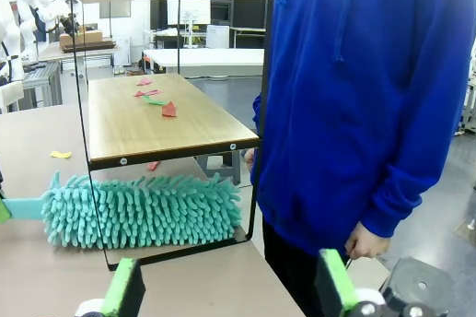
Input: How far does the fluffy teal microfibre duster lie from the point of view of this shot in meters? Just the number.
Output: 0.444
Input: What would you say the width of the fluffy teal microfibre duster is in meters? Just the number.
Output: 0.100
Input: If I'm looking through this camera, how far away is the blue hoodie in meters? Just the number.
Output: 0.378
